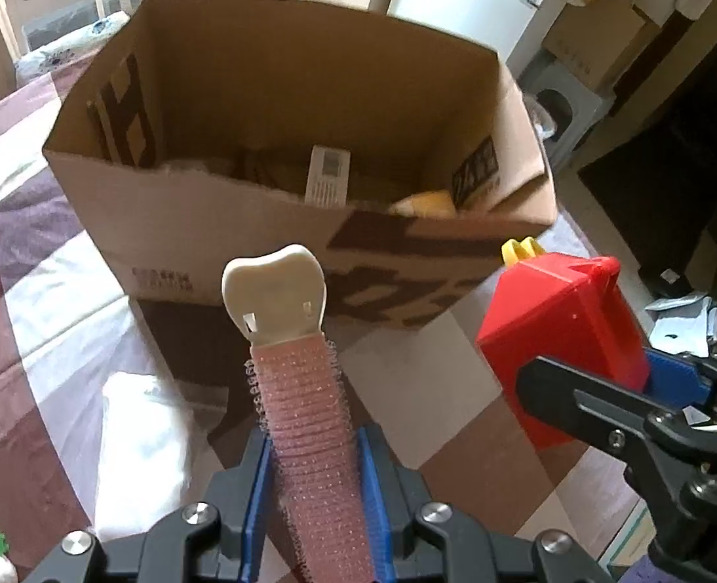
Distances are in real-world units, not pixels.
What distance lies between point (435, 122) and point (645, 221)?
7.072 feet

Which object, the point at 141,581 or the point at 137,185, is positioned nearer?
the point at 141,581

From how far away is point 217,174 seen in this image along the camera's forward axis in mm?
316

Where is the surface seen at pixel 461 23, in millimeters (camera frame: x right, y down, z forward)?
(428, -1069, 1307)

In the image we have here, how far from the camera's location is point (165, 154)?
289 mm

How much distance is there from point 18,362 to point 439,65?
1.216 feet

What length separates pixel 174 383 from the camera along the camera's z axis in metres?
0.25

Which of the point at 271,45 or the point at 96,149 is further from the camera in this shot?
the point at 271,45

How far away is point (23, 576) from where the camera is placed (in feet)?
0.51

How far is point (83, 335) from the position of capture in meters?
0.24

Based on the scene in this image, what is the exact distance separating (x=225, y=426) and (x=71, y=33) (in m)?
1.29

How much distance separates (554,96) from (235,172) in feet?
5.14

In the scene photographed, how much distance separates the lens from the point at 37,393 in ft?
0.71

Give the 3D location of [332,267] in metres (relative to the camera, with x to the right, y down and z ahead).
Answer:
(-0.013, -0.012, 0.200)

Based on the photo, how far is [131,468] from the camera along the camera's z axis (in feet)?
0.64

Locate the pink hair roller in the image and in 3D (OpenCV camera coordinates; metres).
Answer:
(314, 452), at (-0.012, 0.044, 0.104)

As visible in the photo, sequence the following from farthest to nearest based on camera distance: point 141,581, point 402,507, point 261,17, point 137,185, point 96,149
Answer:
point 261,17
point 96,149
point 137,185
point 402,507
point 141,581

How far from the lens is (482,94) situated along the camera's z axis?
23.9 cm
